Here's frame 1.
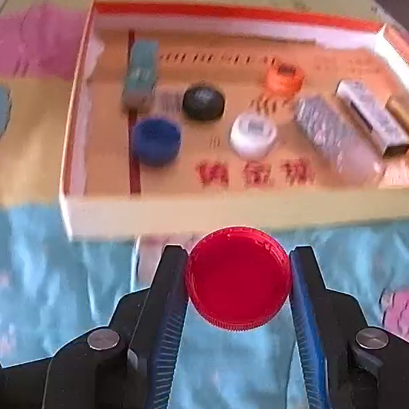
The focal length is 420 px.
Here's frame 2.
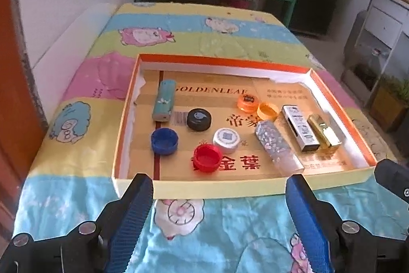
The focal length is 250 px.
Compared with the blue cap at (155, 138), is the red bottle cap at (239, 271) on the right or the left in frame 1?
right
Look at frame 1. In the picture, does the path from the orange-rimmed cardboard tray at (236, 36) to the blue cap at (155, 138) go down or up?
down
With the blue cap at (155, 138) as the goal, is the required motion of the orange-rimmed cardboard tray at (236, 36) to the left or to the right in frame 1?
left
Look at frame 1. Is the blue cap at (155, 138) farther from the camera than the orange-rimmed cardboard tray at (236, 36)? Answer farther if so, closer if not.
closer
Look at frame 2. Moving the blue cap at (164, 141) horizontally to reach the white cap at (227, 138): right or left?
right
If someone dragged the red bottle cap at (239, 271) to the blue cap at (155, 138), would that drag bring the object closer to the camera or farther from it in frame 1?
farther
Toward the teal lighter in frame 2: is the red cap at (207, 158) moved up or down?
up
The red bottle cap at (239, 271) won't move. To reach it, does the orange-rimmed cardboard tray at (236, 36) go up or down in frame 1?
down
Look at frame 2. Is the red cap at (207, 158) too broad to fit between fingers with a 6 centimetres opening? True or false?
False.
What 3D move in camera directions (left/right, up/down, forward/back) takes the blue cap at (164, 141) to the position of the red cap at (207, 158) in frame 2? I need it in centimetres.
4.6 to the right, 1.8 down, 0.4 forward
